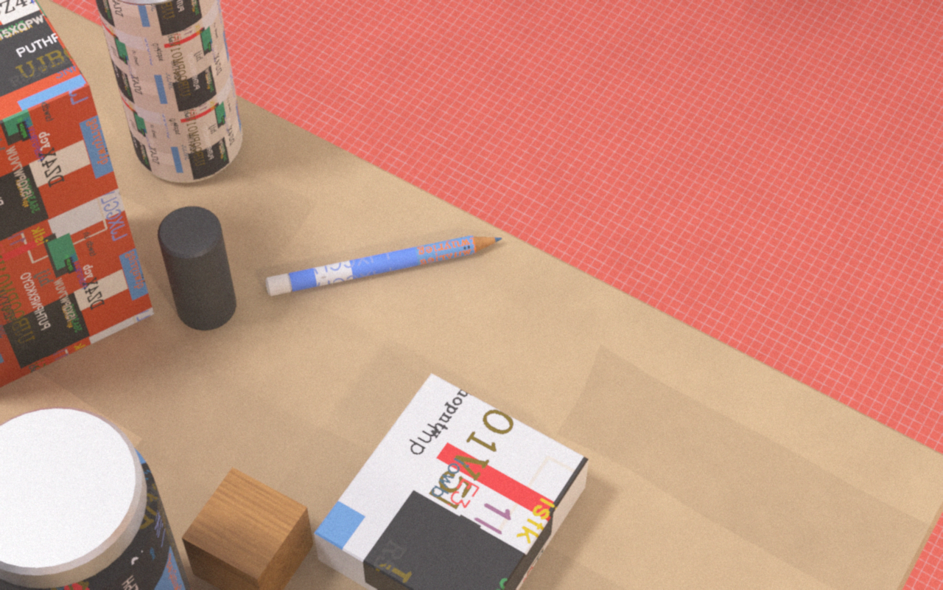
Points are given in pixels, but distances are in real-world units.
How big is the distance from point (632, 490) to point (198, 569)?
18.8cm

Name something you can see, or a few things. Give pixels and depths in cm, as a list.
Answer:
- block (248, 536): 69.2 cm
- cylinder (197, 267): 74.3 cm

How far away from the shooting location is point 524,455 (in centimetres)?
72.2

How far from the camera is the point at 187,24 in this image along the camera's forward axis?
0.741 m

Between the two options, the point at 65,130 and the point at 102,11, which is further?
the point at 102,11

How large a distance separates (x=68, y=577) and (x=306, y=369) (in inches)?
8.39

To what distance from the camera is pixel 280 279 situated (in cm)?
79.3

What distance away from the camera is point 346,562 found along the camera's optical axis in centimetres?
70.8

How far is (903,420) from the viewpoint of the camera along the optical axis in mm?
1743

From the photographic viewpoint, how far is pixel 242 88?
1.974 meters

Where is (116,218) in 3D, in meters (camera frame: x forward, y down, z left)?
(0.724, -0.032, 0.150)

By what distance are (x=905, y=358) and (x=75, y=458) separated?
4.336 feet

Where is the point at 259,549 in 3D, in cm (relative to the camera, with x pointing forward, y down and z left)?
(68.9, 10.2, 8.5)

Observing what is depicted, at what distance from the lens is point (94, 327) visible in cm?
77.4

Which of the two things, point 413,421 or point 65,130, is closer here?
point 65,130

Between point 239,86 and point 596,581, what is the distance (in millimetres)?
1343

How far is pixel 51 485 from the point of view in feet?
1.946

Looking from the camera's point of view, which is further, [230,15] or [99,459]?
[230,15]
